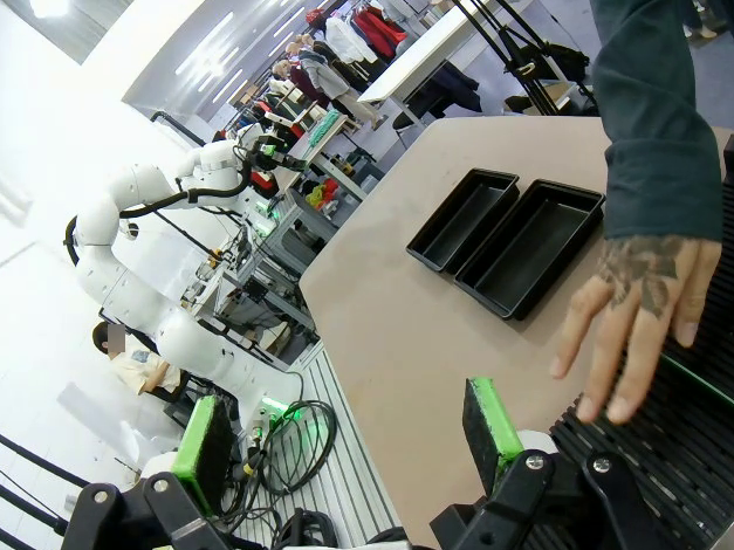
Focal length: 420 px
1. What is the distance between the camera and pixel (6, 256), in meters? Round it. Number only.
2.84
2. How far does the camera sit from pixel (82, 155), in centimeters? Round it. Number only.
330
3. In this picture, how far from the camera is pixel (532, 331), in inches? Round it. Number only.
18
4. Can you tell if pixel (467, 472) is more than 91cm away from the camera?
No.
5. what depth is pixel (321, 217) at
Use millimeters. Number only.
2828
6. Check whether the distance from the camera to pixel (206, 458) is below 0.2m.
Yes.
